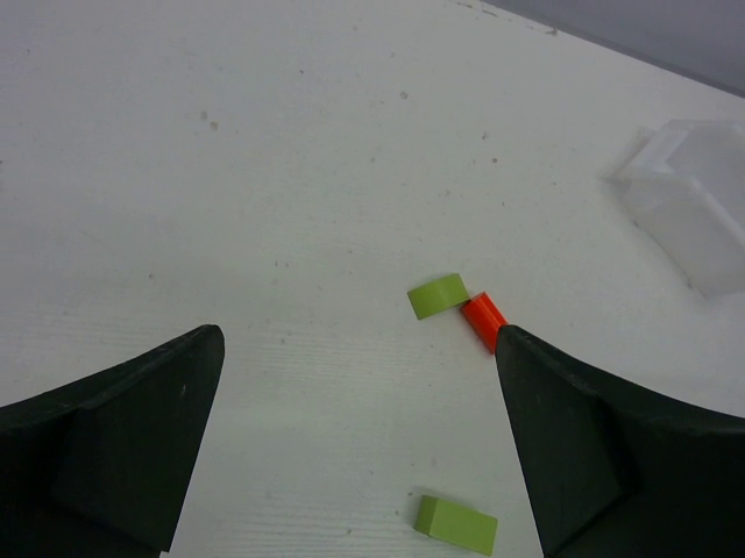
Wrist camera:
In image coordinates, the green rectangular block near (448, 522) lies on the following side of the gripper: right.
To line up with the green half-round block near (444, 293), the gripper should sidestep right.
Looking at the image, the green half-round block near (444, 293) is positioned relative to the green rectangular block near (448, 522) in this vertical direction: up.
